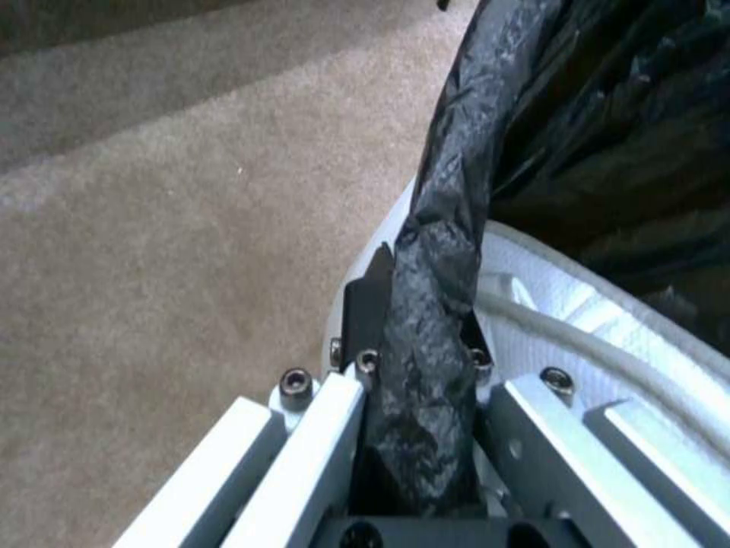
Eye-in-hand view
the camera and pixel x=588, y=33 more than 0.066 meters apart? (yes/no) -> yes
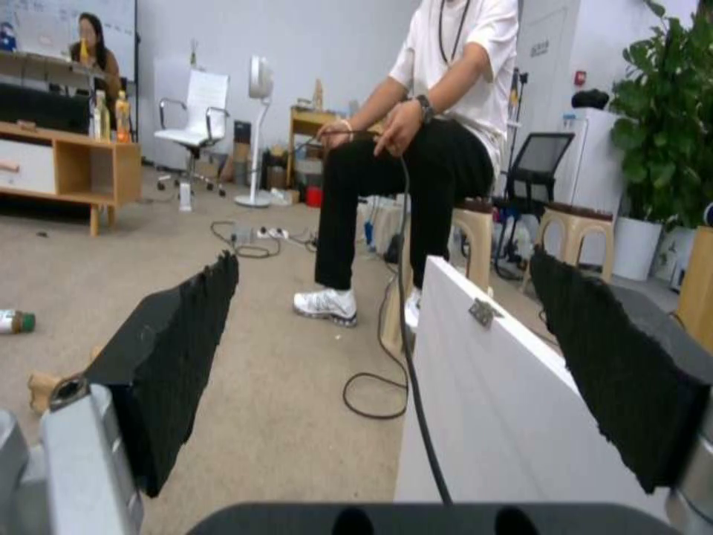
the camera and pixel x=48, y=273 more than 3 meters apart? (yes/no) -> no
